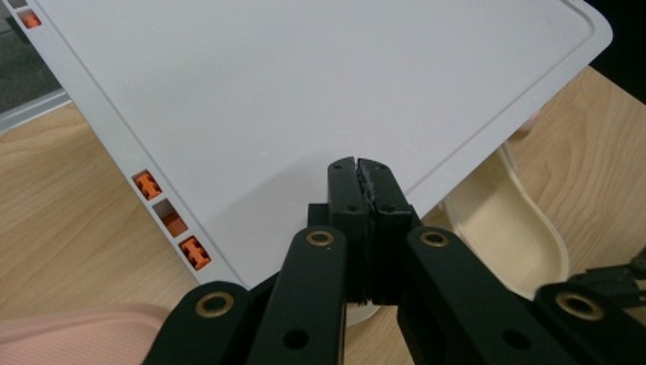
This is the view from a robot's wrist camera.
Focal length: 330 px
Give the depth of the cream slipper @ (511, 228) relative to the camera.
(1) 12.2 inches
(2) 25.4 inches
1
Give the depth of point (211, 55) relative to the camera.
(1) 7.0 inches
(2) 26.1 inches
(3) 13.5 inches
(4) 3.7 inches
1
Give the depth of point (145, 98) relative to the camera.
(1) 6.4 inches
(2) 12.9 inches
1
